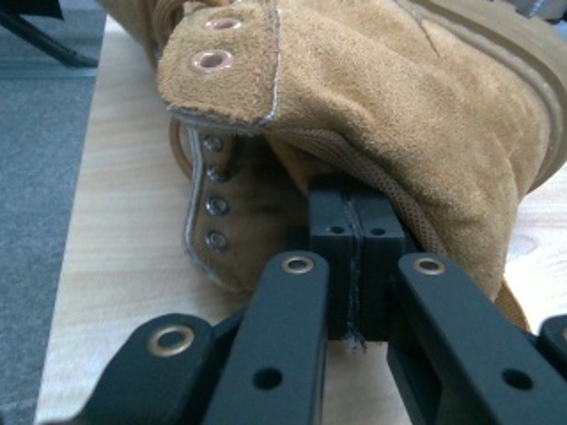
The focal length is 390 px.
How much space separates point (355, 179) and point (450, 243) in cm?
3.0

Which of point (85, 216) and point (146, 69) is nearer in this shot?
point (85, 216)

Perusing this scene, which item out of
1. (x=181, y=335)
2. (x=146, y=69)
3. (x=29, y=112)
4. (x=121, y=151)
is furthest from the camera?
(x=29, y=112)

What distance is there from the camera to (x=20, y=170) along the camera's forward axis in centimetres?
98.5

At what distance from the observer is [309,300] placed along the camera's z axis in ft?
0.218

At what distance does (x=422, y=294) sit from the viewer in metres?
0.067

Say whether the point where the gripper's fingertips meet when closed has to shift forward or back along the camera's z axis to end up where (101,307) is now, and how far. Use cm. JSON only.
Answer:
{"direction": "forward", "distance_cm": 4.5}

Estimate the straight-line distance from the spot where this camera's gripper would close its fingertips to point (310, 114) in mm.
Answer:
28

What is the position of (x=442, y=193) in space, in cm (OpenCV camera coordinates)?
(3.9, -0.5, 9.1)

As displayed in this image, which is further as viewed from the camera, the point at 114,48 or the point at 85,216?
the point at 114,48

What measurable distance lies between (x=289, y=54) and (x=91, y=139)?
155 millimetres

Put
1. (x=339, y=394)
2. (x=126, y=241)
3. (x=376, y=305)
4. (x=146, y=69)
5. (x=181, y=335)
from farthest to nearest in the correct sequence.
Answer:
(x=146, y=69) → (x=126, y=241) → (x=339, y=394) → (x=376, y=305) → (x=181, y=335)

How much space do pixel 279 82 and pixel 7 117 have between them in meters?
1.261

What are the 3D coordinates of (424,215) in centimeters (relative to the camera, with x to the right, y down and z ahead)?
(3.6, 0.1, 9.4)

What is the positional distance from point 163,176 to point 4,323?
2.513ft

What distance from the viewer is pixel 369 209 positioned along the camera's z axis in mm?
91

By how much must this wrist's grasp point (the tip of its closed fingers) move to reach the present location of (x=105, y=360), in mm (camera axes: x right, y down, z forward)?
(-76, 57, 33)

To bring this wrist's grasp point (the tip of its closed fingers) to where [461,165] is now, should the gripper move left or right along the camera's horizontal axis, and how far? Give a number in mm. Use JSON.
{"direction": "right", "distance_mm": 31}

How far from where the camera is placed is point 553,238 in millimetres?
192

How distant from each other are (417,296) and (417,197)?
0.110 ft

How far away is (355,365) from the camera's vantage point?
0.477 ft

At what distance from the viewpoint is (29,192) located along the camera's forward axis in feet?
3.115

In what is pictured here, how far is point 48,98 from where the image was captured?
3.765ft

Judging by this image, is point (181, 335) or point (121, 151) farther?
point (121, 151)

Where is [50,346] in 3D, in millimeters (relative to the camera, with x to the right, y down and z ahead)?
(-81, 47, 142)

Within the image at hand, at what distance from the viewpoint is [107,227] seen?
17.4cm
